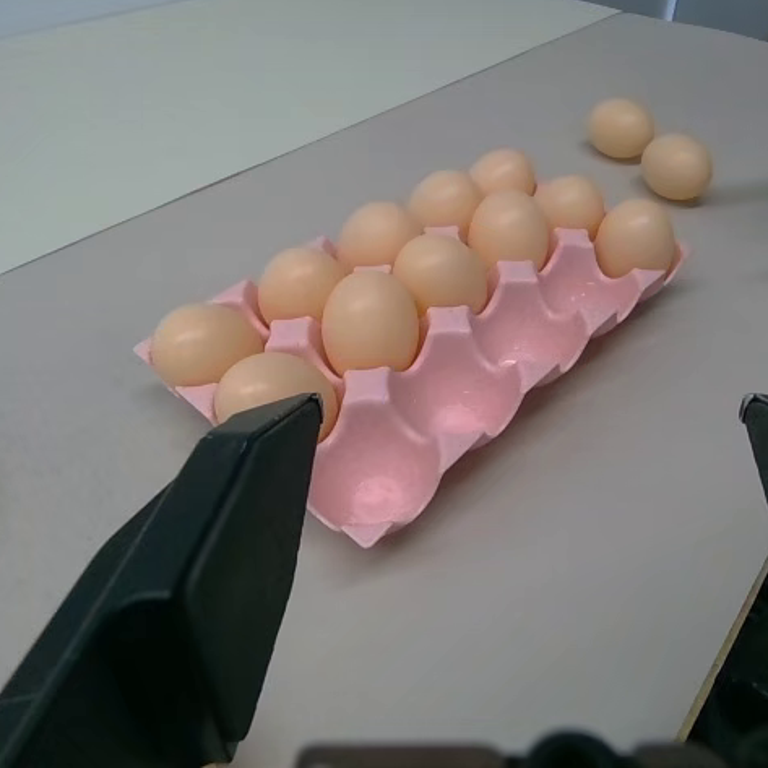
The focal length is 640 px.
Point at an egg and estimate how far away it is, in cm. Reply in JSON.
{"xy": [207, 336], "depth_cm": 23.4}
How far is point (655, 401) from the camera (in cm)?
27.7
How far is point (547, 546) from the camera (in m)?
0.222
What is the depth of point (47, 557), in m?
0.209
